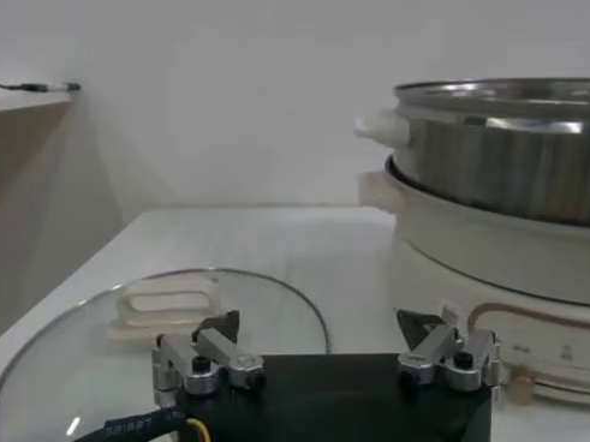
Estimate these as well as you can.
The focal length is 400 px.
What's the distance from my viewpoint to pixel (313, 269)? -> 50.6 centimeters
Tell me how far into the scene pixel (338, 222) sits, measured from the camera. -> 64.5 centimeters
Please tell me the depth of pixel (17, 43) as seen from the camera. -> 65.4 centimeters
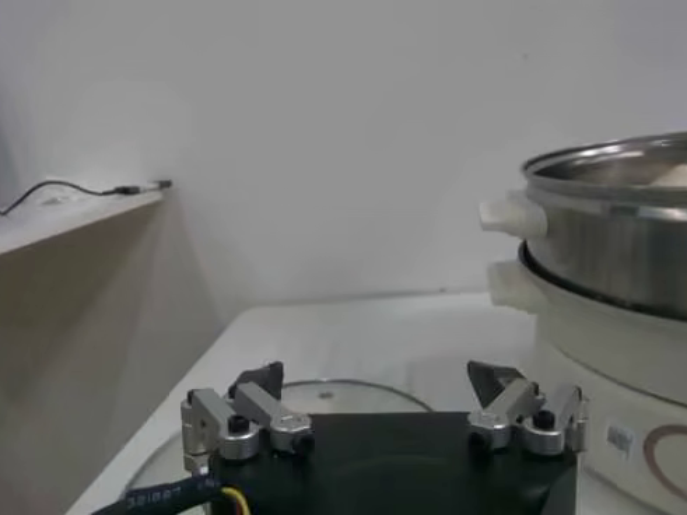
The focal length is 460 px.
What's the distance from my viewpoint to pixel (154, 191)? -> 71.4 centimeters
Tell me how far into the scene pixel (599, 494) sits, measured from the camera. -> 32.1 centimeters
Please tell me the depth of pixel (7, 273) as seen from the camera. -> 82.9 centimeters
